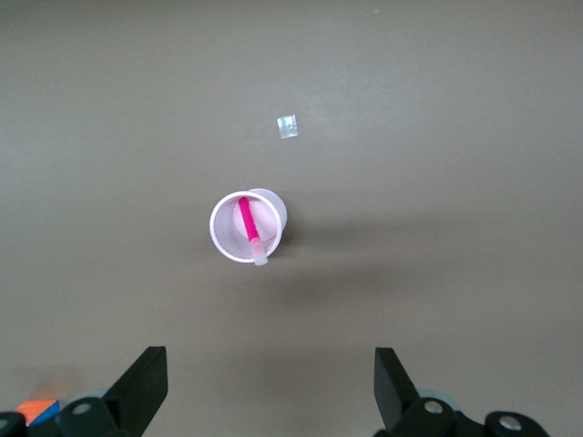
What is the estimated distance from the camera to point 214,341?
0.575 meters

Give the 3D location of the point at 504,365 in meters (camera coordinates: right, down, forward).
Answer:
(0.322, 0.220, 0.537)

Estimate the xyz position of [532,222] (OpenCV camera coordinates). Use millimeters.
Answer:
(338, 0, 497)

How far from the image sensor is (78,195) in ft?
1.809

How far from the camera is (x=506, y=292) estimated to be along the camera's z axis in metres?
0.517

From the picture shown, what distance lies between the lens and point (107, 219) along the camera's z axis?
1.818 feet

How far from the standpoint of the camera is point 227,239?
1.569ft

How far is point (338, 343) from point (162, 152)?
1.311 feet

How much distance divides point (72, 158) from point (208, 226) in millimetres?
236

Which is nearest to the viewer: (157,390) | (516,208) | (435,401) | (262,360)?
(435,401)

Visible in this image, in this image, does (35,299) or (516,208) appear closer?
(516,208)

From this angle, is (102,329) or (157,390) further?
(102,329)

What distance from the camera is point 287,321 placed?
55.7 cm

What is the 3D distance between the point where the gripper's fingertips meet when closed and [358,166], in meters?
0.383

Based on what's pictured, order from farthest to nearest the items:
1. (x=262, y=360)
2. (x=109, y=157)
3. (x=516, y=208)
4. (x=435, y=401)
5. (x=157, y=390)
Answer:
(x=262, y=360)
(x=109, y=157)
(x=516, y=208)
(x=157, y=390)
(x=435, y=401)

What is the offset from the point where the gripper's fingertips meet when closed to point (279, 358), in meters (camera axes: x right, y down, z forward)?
(-0.014, 0.157, 0.405)

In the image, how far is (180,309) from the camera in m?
0.570

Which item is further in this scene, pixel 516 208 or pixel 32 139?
pixel 32 139

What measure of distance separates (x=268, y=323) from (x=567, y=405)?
47.7 cm

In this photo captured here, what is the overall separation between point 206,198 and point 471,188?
385mm

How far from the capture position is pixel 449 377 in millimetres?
549

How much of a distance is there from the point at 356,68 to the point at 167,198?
0.335 metres

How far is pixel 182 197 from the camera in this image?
536 mm

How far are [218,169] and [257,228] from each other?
0.104 meters

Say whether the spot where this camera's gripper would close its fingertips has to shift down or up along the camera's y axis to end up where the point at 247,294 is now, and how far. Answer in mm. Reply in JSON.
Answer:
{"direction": "down", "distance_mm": 51}

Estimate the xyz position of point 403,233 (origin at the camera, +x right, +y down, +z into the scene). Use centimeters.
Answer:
(15.9, 1.6, 51.6)

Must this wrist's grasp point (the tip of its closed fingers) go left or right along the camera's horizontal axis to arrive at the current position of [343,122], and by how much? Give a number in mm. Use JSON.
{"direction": "right", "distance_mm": 80}
